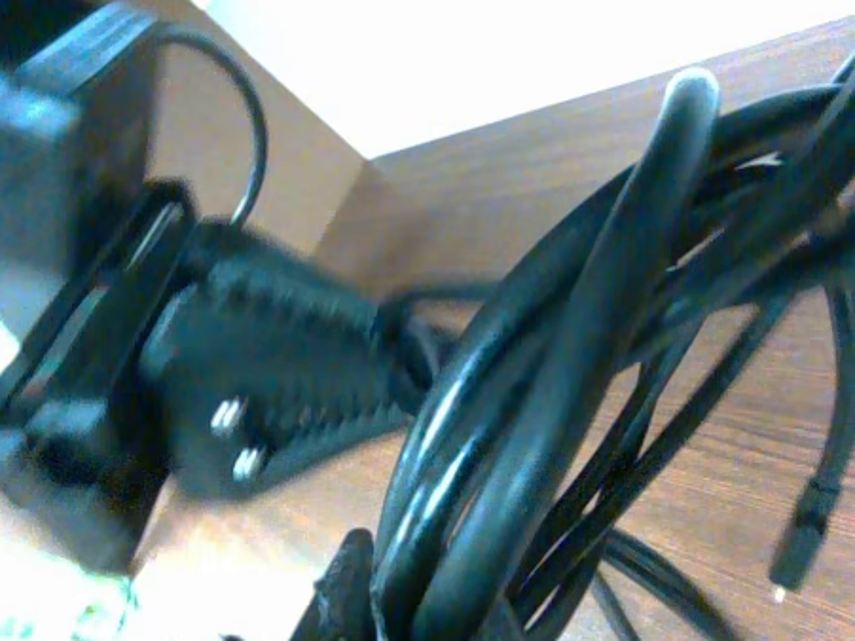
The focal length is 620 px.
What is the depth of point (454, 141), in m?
0.940
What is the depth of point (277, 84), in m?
1.043
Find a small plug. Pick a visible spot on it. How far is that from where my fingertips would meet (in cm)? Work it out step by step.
Where the fingertips would meet: pixel (423, 564), depth ≈ 9.5 cm
Small plug: pixel (802, 537), depth ≈ 35.0 cm
Ahead = object depth - fingertip depth = 35.0 - 9.5 = 25.5 cm
Right of the fingertips ≈ 21.7 cm
Down from the fingertips ≈ 7.9 cm
Total distance = √(ahead² + right² + down²) = √(25.5² + 21.7² + 7.9²) = 34.4 cm
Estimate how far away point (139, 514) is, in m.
0.158
